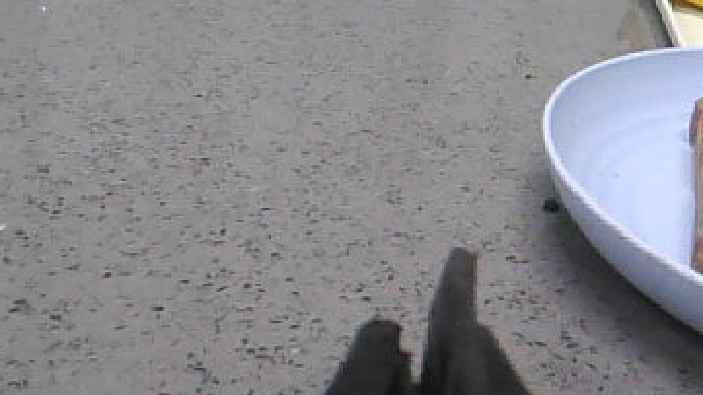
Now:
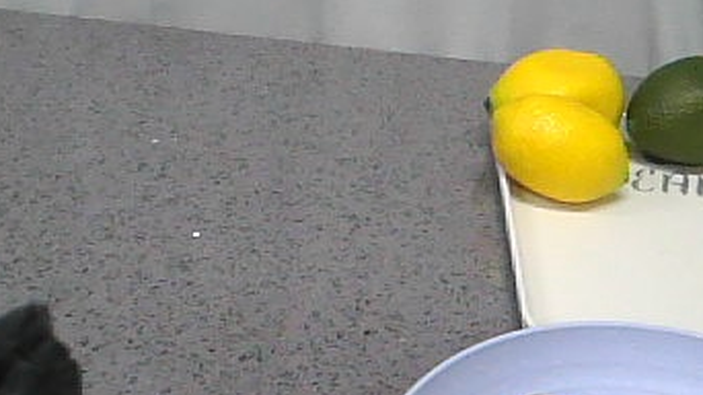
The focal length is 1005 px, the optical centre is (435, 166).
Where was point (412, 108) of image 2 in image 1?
out of view
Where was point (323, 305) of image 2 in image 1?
[483, 57]
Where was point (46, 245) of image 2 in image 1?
[217, 4]
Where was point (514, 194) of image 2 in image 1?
[668, 8]
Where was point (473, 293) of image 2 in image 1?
hidden
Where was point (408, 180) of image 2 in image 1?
out of view
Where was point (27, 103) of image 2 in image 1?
out of view
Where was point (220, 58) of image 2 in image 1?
out of view
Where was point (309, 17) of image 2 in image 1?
out of view
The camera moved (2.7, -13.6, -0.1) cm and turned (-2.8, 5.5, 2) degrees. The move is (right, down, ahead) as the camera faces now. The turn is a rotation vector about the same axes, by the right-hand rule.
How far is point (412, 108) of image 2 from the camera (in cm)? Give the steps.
Same point in image 1: out of view, so can't triangulate
Depth by eye ≈ 66.6 cm
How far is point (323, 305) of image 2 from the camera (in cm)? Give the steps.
Same point in image 1: (483, 57)
Lens distortion: small
Without the rotation = (483, 57) rotated by (2.8, -5.5, -2) degrees = (382, 7)
Disparity in y = 7 - 305 = -298 px
Pixels from centre = 7 - 166 = -159 px
Depth = (focal length · move down - pixels from centre · move ahead) / disparity = (1005 · (-13.6) - (-159) · (-0.1)) / (-298) = (-13668 - 15.9) / (-298) = -13683.9 / (-298) = 45.9 cm
